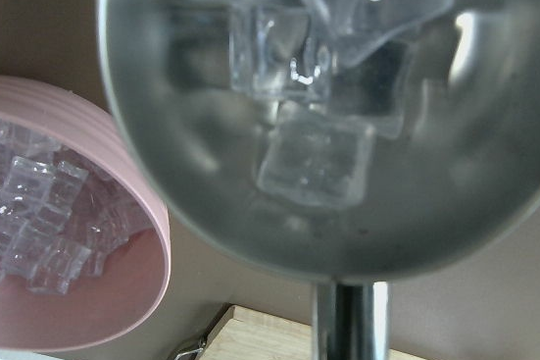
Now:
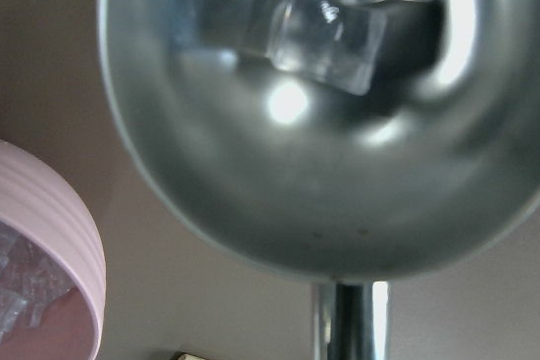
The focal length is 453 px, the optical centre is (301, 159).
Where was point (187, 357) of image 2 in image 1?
[236, 308]
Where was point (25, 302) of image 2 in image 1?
[90, 251]
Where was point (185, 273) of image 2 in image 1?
hidden
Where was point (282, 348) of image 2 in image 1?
hidden
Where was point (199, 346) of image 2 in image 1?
[247, 297]
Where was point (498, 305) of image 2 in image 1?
[537, 244]
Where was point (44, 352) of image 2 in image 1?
[110, 298]
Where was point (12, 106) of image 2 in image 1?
[69, 59]
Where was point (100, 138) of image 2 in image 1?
hidden
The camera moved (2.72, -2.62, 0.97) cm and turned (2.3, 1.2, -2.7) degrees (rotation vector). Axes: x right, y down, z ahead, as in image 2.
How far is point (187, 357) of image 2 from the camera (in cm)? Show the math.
Match in image 1: (236, 308)
Lens distortion: small
With the camera's turn undone = (236, 308) rotated by (-2.3, -1.2, 2.7) degrees = (218, 325)
Parallax in y = 325 − 357 = -32 px
Pixels from centre = 325 − 159 = 166 px
Depth = (focal length × move down − pixels from centre × move ahead) ÷ parallax = (453 × (-2.62) − 166 × 0.97) ÷ (-32) = (-1186.86 − 161.02) ÷ (-32) = -1347.88 ÷ (-32) = 42.1 cm
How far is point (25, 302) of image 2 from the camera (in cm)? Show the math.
Match in image 1: (90, 251)
Lens distortion: small
With the camera's turn undone = (90, 251) rotated by (-2.3, -1.2, 2.7) degrees = (72, 261)
Parallax in x = 72 − 25 = 47 px
Pixels from centre = 72 − 301 = -229 px
Depth = (focal length × move right − pixels from centre × move ahead) ÷ parallax = (453 × 2.72 − (-229) × 0.97) ÷ 47 = (1232.16 − (-222.13)) ÷ 47 = 1454.29 ÷ 47 = 30.9 cm
